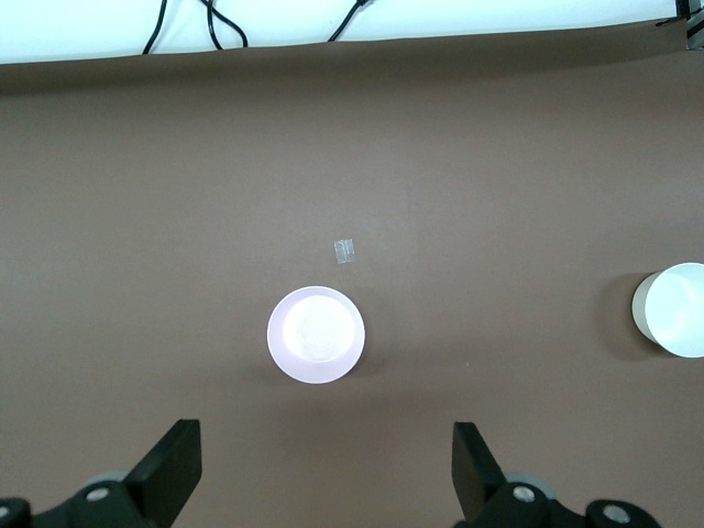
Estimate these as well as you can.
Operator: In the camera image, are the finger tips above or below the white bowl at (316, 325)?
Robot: below
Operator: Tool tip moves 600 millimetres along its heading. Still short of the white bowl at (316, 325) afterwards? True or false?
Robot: false
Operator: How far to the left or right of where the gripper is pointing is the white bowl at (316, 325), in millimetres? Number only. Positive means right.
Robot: -42
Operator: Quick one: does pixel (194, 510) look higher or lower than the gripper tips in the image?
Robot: lower
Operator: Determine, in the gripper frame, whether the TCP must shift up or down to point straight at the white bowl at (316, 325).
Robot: down
